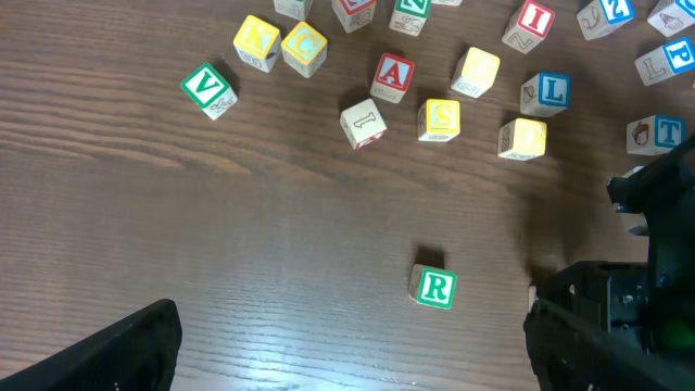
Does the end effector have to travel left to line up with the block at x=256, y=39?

Yes

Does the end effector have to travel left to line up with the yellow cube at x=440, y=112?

No

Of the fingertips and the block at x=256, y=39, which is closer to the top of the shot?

The block at x=256, y=39 is nearer the top of the shot than the fingertips.

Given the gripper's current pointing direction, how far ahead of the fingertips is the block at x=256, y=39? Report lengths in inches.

Around 10.0 in forward.

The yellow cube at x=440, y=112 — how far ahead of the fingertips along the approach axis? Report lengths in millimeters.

That'd be 237 mm.

